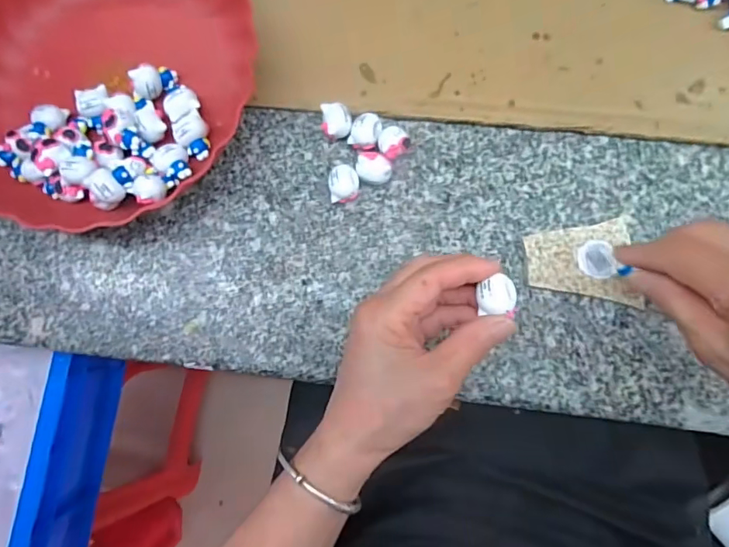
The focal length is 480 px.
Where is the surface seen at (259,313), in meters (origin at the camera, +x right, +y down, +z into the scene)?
(-0.079, 0.028, 0.344)

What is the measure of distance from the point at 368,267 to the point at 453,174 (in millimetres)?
94

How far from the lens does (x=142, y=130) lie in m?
0.33

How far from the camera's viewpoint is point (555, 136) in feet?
1.20

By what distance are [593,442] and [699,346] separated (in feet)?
0.67

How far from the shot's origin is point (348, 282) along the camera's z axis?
0.35 m

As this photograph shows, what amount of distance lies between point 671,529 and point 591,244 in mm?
243

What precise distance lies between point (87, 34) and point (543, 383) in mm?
441

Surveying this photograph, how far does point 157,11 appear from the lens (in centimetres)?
36.4

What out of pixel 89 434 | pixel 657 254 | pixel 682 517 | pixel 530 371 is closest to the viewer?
pixel 657 254

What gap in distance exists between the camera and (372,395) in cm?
27.2

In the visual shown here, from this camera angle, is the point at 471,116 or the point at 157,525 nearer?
the point at 471,116

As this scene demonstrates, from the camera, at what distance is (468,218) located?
35.6 centimetres

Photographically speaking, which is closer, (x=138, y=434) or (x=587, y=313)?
(x=587, y=313)

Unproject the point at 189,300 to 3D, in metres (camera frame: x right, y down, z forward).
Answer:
(-0.131, 0.020, 0.342)

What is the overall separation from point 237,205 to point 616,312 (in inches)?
11.01

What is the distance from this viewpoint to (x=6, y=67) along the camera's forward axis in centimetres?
34.5

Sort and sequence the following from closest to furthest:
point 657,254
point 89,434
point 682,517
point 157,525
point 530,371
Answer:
point 657,254, point 530,371, point 682,517, point 89,434, point 157,525

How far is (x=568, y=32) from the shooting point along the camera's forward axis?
1.212 feet

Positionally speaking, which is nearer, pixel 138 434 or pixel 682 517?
pixel 682 517

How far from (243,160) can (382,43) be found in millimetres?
142

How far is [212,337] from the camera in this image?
34.0 cm

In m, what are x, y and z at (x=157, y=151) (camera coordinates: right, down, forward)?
(-0.155, -0.091, 0.334)
